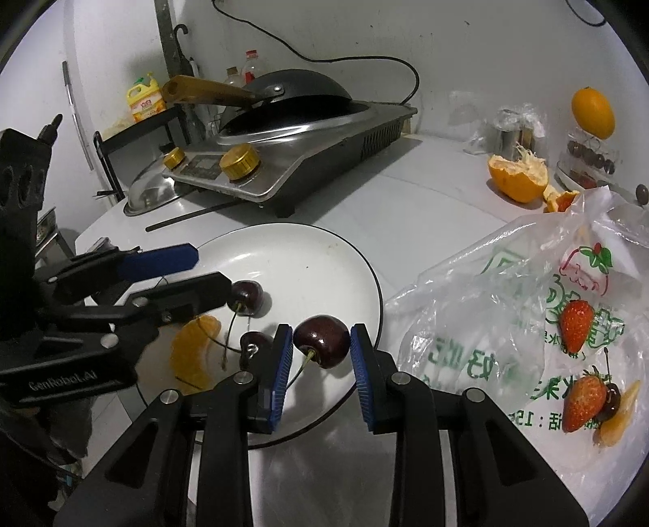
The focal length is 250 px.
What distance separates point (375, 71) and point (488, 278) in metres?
0.564

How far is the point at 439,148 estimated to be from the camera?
418 mm

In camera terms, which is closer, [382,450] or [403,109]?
[382,450]

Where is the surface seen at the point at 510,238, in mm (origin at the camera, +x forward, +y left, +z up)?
(128, -123, 17)

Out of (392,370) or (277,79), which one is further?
(277,79)

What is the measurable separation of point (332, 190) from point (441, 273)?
21.5cm

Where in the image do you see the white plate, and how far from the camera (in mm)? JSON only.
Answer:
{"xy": [325, 260], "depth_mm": 195}

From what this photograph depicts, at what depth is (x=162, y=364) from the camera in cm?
14.3

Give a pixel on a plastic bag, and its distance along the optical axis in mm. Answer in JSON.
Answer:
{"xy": [507, 308], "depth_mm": 137}

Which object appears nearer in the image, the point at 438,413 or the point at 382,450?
the point at 438,413

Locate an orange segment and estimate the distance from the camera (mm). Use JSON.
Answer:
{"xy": [195, 353], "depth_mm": 147}

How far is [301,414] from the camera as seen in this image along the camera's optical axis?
0.114 meters

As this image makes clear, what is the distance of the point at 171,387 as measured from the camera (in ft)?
0.431

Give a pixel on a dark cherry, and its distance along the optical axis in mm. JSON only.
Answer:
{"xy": [323, 341], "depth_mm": 110}

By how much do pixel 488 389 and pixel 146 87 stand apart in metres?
1.205

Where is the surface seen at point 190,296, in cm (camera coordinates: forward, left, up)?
(10.5, 6.1, -1.4)

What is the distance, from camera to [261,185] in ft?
0.692

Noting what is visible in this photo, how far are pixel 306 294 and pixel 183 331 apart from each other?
97 millimetres

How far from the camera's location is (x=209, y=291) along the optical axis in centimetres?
11.5

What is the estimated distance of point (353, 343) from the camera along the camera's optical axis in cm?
10.6

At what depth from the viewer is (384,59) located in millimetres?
417
